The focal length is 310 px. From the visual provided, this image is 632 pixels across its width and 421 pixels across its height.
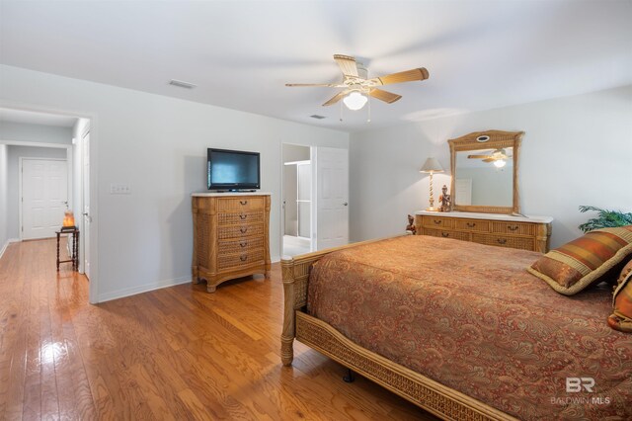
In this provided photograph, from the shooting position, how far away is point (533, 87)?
3314 millimetres

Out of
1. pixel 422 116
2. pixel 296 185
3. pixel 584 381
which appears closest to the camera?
pixel 584 381

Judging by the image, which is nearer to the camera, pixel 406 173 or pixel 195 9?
pixel 195 9

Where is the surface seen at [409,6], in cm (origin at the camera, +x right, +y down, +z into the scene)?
(57, -124, 185)

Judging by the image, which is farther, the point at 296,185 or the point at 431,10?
the point at 296,185

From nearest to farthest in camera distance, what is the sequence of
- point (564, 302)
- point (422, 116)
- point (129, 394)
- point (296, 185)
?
point (564, 302) → point (129, 394) → point (422, 116) → point (296, 185)

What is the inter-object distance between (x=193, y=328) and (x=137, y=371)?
2.06 feet

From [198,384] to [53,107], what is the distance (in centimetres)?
297

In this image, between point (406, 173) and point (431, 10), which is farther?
point (406, 173)

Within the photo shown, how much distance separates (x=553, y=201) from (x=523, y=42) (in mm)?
2341

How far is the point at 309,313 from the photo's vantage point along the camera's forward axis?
2.10 meters

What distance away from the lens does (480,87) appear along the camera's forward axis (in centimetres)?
332

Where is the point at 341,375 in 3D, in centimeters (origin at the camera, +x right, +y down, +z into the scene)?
(17, 109, 203)

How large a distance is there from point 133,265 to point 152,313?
0.84m

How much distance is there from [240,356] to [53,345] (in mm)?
1495

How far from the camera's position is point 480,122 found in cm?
432

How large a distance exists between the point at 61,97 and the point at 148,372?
9.12ft

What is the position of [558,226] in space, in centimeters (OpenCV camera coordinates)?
(297, 20, 375)

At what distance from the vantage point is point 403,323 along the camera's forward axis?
5.08 ft

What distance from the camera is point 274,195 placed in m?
4.86

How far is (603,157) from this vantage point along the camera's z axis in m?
3.42

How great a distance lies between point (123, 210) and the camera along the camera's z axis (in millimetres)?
3453

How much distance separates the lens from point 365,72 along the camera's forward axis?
2514mm
